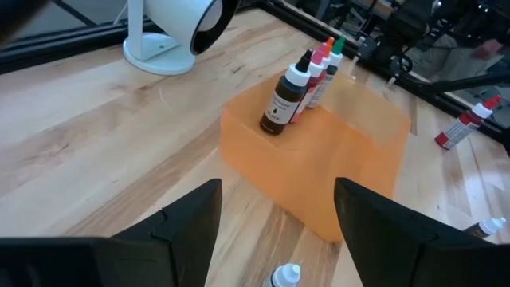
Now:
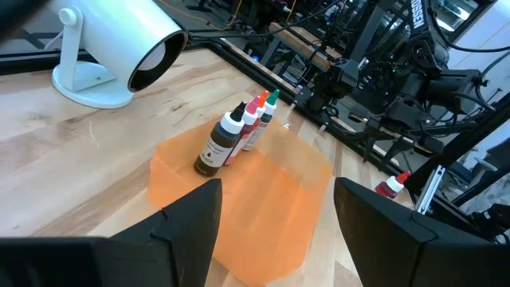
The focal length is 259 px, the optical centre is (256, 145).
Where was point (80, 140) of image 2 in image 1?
[154, 105]
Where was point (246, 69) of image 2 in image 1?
[302, 25]
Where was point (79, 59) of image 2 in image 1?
[144, 29]
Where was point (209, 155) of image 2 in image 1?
[275, 111]
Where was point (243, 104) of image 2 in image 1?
[309, 53]
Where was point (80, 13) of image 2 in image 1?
out of view
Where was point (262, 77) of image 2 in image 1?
[320, 32]
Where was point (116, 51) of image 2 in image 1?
[177, 12]
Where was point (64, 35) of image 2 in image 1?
[129, 6]
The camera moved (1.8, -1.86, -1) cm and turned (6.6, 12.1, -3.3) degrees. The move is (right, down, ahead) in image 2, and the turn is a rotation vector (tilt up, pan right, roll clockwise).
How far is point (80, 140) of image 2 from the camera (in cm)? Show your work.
Match in image 1: (154, 105)
Lens distortion: small
With the camera's turn undone = (154, 105) rotated by (-6.6, -12.1, 3.3) degrees = (88, 124)
Disparity in y = 124 - 140 = -16 px
Pixels from centre = 124 - 145 = -21 px
Depth = (focal length × move down - pixels from centre × move ahead) / disparity = (259 × (-1.86) - (-21) × (-1)) / (-16) = (-481.74 - 21) / (-16) = -502.74 / (-16) = 31.4 cm
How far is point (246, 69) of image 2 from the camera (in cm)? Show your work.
Match in image 1: (302, 25)
Lens distortion: small
With the camera's turn undone = (302, 25) rotated by (-6.6, -12.1, 3.3) degrees = (252, 62)
Disparity in y = 62 - 69 = -7 px, too small to triangulate
Estimated depth ≈ 78.8 cm
